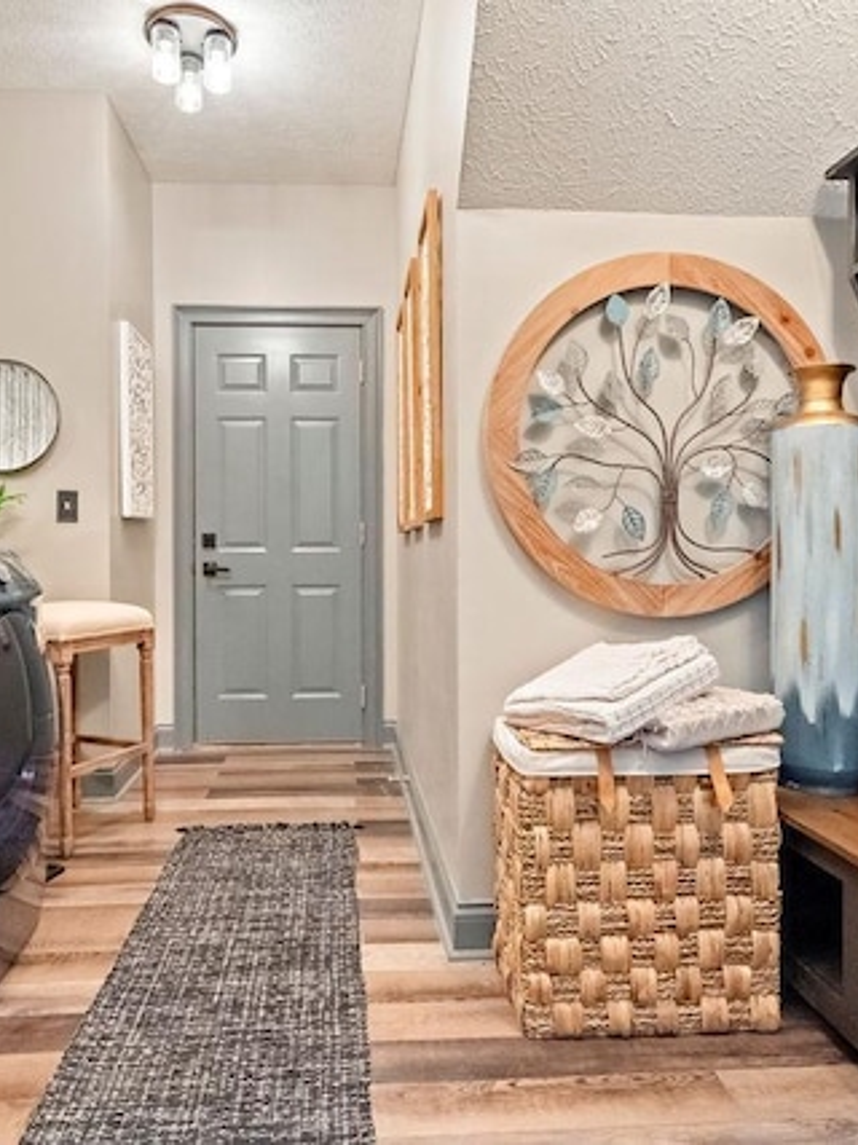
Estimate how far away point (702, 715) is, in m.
1.577
